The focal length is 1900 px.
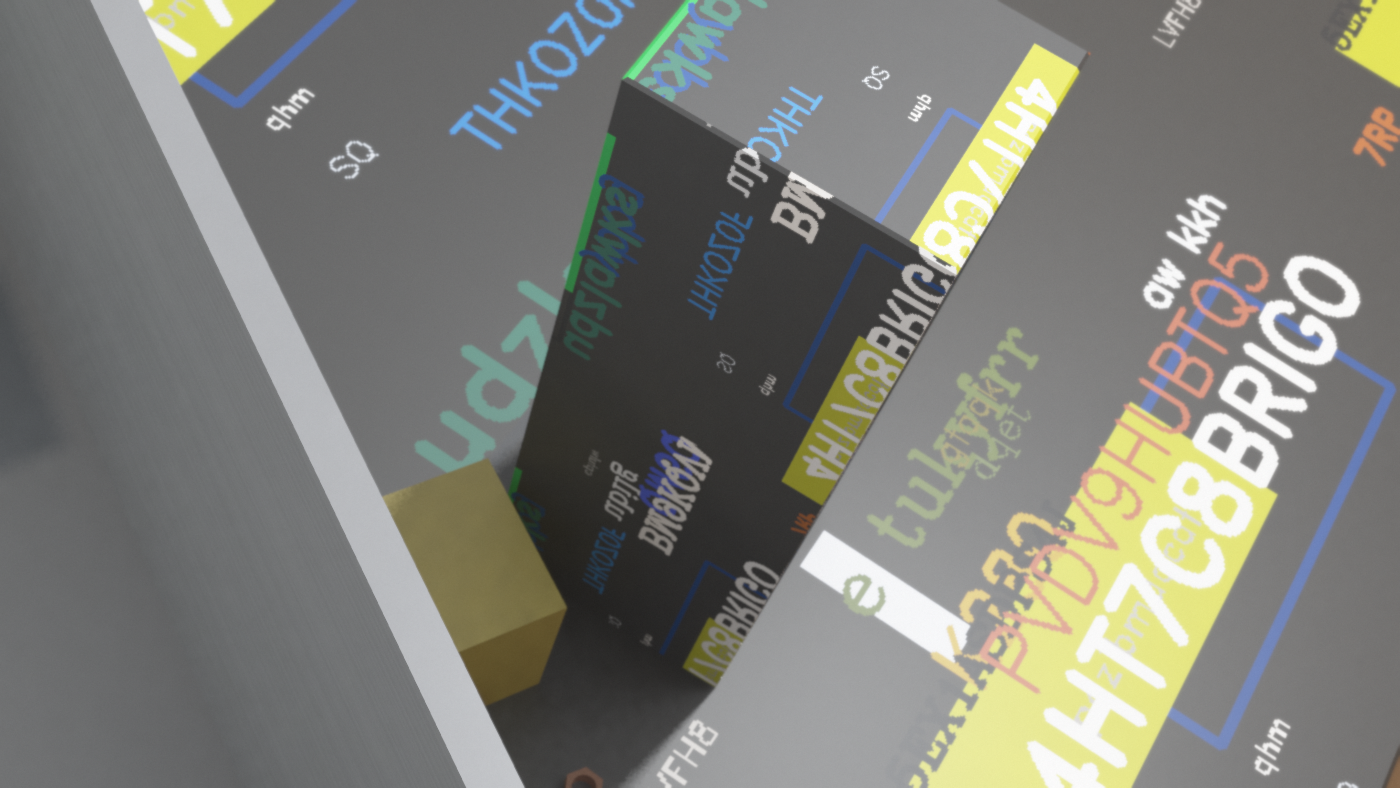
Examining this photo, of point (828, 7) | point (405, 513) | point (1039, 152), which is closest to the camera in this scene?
point (828, 7)

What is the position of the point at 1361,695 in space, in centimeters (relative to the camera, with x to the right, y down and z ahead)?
(20.1, 9.1, 57.7)

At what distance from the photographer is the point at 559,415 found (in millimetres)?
467

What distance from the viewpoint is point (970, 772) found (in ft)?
1.76

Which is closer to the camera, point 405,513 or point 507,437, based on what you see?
point 405,513

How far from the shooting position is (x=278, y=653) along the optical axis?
37.8 centimetres

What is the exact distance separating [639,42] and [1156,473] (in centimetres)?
22.4

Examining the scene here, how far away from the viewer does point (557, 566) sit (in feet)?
1.73

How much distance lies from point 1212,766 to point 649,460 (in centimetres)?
20.8

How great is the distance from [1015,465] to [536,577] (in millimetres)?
180

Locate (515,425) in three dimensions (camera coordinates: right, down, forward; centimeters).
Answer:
(-5.4, 0.9, 56.2)

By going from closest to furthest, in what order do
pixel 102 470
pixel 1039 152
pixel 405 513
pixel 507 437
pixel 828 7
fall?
1. pixel 828 7
2. pixel 405 513
3. pixel 102 470
4. pixel 507 437
5. pixel 1039 152

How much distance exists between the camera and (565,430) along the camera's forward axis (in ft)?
1.54

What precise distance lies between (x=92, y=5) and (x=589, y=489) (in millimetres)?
195

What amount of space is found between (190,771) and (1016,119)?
0.27 m

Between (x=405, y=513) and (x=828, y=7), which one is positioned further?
(x=405, y=513)

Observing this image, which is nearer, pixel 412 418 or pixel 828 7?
pixel 828 7

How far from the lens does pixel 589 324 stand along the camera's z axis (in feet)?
1.42

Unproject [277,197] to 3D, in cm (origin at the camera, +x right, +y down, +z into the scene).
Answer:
(-13.0, -6.0, 58.5)

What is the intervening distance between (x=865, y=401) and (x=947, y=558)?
181 mm

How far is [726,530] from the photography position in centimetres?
46.7

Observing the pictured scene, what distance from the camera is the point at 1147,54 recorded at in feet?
2.29

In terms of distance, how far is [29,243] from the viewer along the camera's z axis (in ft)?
1.69
